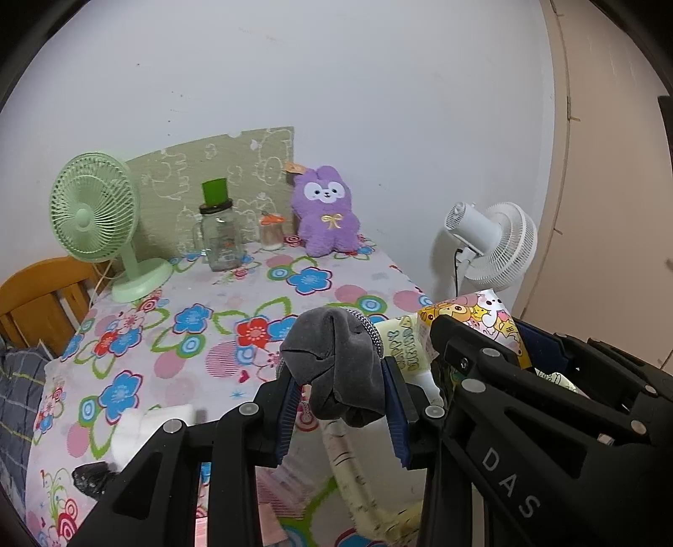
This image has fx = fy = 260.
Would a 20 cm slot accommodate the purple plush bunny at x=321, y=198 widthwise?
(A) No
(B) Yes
B
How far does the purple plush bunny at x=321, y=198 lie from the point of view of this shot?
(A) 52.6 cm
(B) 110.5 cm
A
